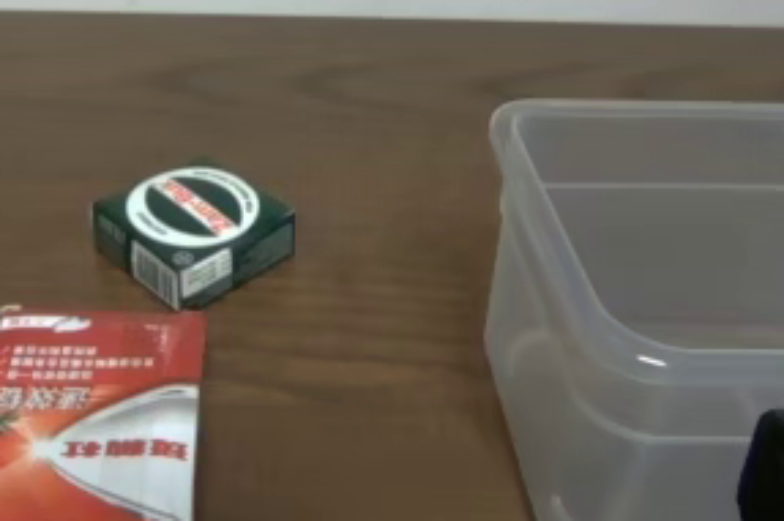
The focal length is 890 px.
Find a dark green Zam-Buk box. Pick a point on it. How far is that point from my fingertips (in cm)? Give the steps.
Where the fingertips would meet: pixel (295, 463), depth: about 9.5 cm
Dark green Zam-Buk box: pixel (195, 230), depth: about 36.3 cm
Forward = object depth - fingertip depth = 36.3 - 9.5 = 26.8 cm
Right of the fingertips: about -4.4 cm
Down from the fingertips: about -0.1 cm
Distance = sqrt(forward^2 + right^2 + down^2) = sqrt(26.8^2 + (-4.4)^2 + (-0.1)^2) = 27.2 cm
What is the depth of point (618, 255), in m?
0.344
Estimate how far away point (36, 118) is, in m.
0.484
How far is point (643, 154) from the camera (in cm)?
32.0
